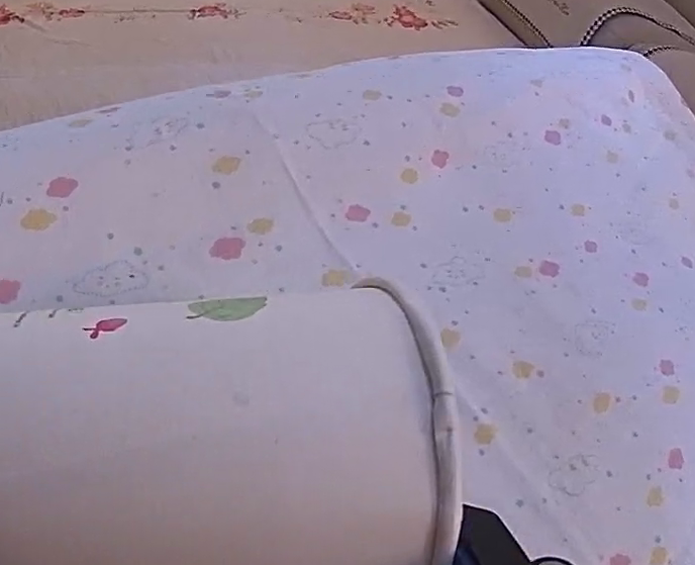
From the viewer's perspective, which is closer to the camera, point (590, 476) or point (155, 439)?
point (155, 439)

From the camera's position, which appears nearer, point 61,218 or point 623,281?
point 61,218

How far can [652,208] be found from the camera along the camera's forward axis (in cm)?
26.8

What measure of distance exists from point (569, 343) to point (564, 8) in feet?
5.41

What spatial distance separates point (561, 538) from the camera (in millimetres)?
157

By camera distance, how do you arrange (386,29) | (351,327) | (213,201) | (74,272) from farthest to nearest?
(386,29), (213,201), (74,272), (351,327)

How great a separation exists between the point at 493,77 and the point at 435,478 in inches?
9.23

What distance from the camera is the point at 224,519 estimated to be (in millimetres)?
84

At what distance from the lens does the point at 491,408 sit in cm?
18.0

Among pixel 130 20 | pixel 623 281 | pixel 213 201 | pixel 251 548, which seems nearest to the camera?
pixel 251 548

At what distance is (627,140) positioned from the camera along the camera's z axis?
29.4cm

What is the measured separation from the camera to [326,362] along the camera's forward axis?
9.9 cm

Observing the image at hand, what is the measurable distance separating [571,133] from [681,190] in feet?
0.24

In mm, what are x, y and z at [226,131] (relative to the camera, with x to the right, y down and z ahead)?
(-41, -53, 213)

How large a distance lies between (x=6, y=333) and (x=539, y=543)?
0.467ft

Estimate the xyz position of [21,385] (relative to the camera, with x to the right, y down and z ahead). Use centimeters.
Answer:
(-5.1, 1.7, 8.8)

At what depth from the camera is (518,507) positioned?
160 millimetres

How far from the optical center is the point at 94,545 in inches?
3.20

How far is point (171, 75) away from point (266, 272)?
1.23 meters

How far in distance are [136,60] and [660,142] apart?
4.149 feet

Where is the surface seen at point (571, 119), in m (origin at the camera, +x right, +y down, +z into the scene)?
(0.113, -0.076, 0.283)

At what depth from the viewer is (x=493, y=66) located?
0.29 metres

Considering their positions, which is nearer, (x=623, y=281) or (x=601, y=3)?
(x=623, y=281)
